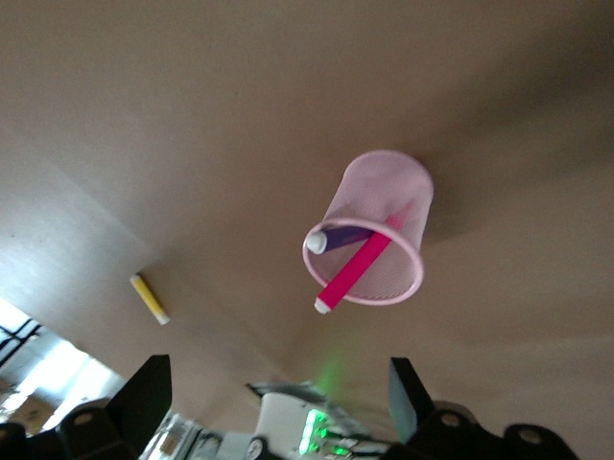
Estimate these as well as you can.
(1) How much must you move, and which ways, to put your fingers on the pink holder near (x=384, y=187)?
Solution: 2.7 inches right; 3.1 inches up; 5.2 inches forward
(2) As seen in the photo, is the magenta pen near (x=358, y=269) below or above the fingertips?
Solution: above
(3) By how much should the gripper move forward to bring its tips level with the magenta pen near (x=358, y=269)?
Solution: 3.7 inches
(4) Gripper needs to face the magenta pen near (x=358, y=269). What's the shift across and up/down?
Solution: 1.8 inches right; 0.9 inches up
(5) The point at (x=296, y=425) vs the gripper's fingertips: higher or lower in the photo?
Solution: lower
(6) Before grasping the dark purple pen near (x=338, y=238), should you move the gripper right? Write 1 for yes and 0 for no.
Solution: 1
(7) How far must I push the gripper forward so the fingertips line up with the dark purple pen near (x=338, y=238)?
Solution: 3.4 inches
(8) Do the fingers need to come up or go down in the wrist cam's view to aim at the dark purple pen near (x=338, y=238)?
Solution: up
